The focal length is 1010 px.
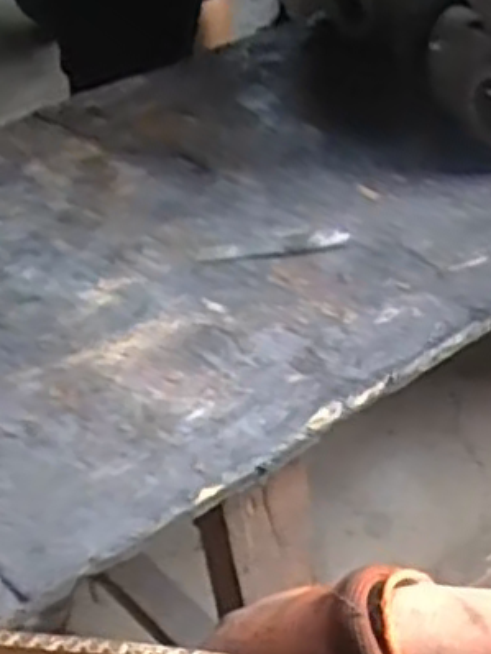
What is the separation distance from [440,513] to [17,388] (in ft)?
2.18

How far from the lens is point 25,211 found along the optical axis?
2.506ft

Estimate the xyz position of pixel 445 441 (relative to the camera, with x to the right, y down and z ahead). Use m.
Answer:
(0.242, 0.137, 1.205)

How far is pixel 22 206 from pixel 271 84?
0.867ft

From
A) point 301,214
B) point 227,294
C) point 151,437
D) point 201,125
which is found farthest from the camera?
point 201,125

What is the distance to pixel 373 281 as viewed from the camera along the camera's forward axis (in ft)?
2.17

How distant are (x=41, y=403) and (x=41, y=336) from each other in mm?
68

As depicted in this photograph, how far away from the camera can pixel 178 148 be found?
82.8cm

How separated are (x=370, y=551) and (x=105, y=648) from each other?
80.0 cm

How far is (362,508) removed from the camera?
1.13 metres

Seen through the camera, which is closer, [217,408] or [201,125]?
[217,408]

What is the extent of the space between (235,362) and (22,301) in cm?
15.3

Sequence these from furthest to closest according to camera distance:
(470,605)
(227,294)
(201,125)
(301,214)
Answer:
(201,125) > (301,214) > (227,294) > (470,605)

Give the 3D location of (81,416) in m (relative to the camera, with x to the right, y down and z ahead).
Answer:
(-0.089, 0.050, 0.568)

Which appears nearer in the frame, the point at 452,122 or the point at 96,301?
the point at 96,301

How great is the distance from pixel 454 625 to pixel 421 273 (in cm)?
34.1

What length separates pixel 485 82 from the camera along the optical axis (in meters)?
0.76

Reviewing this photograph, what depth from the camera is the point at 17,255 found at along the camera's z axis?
2.334 feet

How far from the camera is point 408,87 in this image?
84.4 cm

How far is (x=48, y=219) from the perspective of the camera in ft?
2.47

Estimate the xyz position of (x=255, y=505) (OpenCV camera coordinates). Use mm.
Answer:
(6, 109, 617)

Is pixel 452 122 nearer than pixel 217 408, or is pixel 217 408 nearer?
pixel 217 408

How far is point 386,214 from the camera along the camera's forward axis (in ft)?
2.39
